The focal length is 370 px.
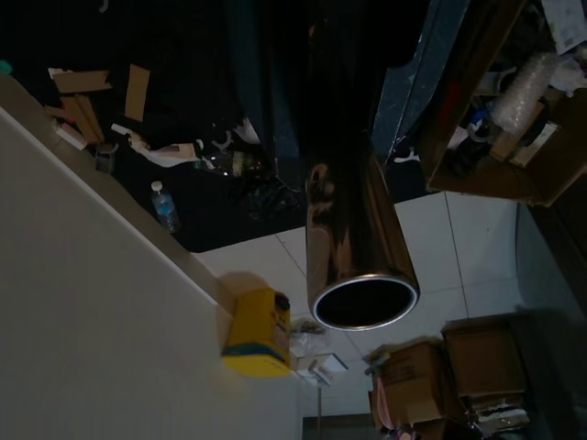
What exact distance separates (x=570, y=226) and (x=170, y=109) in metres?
0.90

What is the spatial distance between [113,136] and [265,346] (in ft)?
2.39

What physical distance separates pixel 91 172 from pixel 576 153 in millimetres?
1057

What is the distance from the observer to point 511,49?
56.4 cm

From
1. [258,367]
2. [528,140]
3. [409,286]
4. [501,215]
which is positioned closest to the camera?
[409,286]

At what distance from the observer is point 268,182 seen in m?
0.79

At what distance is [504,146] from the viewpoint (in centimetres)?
68.7

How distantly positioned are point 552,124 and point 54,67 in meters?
1.01

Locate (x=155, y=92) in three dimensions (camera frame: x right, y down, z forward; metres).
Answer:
(-0.284, -0.281, 0.756)

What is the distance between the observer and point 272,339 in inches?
45.50

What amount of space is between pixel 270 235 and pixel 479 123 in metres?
0.61

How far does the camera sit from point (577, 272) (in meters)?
0.71

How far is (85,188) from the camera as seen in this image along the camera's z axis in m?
0.90

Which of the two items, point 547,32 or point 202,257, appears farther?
point 202,257

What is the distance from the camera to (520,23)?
547 mm

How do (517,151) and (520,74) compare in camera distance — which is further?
(517,151)

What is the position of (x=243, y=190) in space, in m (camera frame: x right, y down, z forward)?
(-0.108, -0.082, 0.824)

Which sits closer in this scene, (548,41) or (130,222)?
(548,41)

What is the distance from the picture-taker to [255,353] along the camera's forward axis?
1107 millimetres

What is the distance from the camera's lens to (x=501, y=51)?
1.852ft

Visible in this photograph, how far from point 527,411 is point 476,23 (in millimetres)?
1198

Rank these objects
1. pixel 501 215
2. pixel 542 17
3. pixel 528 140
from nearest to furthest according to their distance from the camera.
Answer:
1. pixel 542 17
2. pixel 528 140
3. pixel 501 215

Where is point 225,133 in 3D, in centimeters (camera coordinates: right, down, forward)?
(-14.8, -20.9, 81.5)
